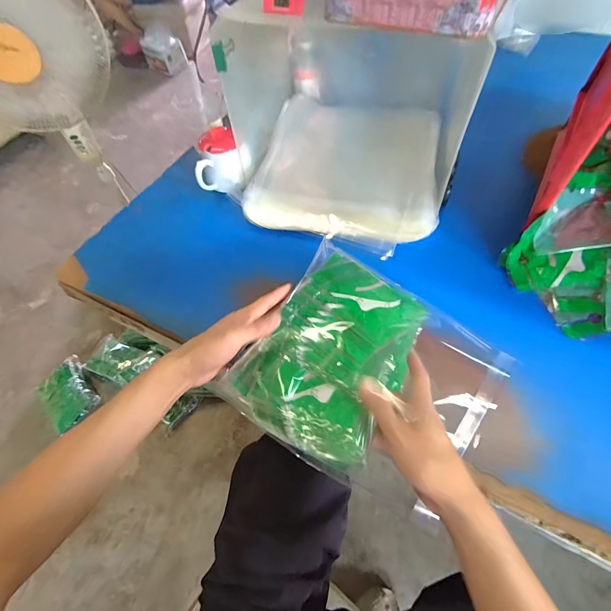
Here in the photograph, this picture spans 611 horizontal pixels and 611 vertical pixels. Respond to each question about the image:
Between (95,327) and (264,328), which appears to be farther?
(95,327)

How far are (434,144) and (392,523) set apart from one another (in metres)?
0.97

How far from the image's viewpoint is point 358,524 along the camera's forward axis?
3.104 feet

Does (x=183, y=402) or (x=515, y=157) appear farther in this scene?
(x=183, y=402)

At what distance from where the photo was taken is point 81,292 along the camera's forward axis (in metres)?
0.55

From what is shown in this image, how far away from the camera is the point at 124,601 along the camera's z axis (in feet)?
3.01

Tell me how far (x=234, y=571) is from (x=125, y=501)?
0.80 m

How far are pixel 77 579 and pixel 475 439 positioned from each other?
3.876 ft

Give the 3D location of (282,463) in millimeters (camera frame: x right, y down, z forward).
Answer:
(-31, 219, 467)

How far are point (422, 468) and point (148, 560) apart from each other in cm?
104.7

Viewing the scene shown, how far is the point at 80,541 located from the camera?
982 millimetres

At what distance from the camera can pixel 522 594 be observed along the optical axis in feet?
0.85

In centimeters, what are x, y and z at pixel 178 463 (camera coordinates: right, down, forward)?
(-41.8, 51.9, 110.4)

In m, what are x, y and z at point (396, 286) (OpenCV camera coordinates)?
(0.129, -0.027, 0.480)

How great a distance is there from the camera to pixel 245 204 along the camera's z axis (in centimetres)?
60.2

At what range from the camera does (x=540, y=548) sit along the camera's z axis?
897mm

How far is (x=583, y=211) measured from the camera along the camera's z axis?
529 mm

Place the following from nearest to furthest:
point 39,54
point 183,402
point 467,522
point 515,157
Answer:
point 467,522
point 515,157
point 39,54
point 183,402

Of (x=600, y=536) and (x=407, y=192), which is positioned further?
(x=407, y=192)

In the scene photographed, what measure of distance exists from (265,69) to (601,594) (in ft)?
4.90

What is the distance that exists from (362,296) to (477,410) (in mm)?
199

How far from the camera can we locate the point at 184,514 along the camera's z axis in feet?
3.47

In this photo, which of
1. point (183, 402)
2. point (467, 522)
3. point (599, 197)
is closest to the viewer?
point (467, 522)
